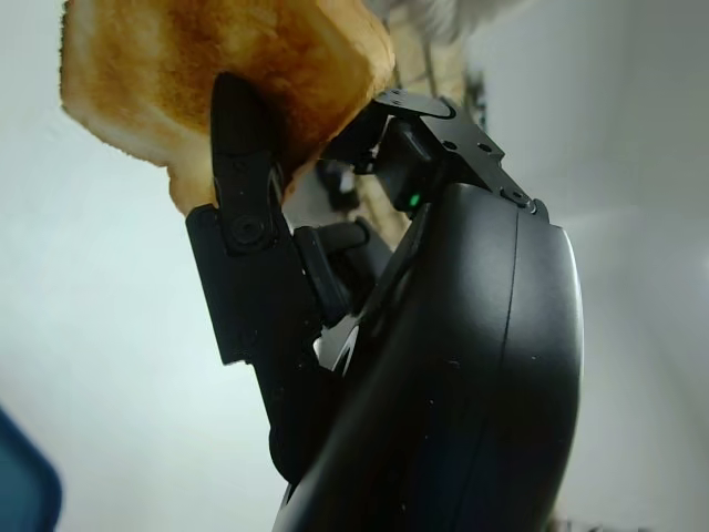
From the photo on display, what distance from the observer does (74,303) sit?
23.3 centimetres

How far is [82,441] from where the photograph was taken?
21.7cm

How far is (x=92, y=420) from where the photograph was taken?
22.6 cm

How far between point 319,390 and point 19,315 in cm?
23.3

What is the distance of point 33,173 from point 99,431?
0.597 feet

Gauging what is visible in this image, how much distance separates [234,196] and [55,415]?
0.753 ft

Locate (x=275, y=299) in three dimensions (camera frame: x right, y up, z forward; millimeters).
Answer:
(-14, -9, 71)

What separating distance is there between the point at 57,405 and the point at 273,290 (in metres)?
0.230

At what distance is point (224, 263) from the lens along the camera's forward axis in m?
0.073

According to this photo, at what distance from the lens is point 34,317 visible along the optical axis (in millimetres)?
206

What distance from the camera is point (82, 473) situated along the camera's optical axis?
21.3 centimetres

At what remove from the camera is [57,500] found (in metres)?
0.196

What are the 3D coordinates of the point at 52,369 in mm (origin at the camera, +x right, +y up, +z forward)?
(-185, -70, 209)

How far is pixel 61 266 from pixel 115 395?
102 millimetres

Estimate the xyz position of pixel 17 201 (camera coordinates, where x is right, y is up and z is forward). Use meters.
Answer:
(-0.208, 0.038, 0.208)

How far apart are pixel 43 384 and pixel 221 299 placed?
21.7cm

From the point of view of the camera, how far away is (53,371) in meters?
0.210

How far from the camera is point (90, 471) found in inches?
8.57
